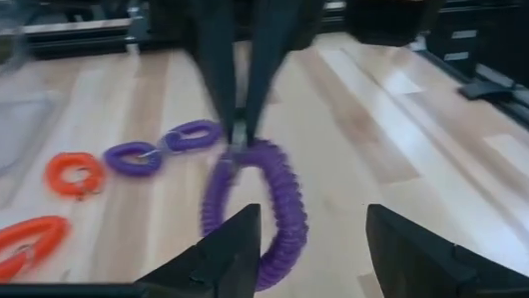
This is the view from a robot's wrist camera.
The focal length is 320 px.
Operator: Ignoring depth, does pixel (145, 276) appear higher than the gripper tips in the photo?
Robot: no
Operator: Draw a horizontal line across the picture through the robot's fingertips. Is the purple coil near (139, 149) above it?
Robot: yes
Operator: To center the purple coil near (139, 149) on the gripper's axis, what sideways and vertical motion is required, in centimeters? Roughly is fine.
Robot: left: 15 centimeters, then down: 4 centimeters
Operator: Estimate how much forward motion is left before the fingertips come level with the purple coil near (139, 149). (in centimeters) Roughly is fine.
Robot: 19 centimeters
